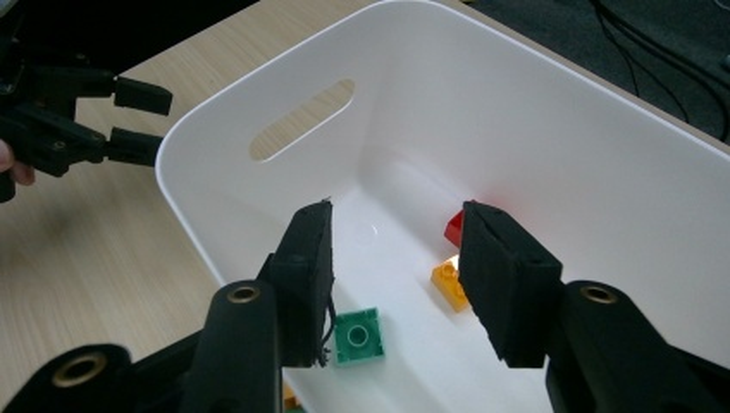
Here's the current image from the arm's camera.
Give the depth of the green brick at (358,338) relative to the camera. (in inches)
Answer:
Approximately 9.8 inches
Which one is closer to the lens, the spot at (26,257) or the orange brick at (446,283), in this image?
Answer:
The orange brick at (446,283)
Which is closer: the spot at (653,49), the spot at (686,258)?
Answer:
The spot at (686,258)
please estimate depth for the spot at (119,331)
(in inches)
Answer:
Approximately 11.0 inches
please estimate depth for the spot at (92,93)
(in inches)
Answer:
Approximately 11.1 inches
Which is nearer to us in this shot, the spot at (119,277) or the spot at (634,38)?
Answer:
The spot at (119,277)
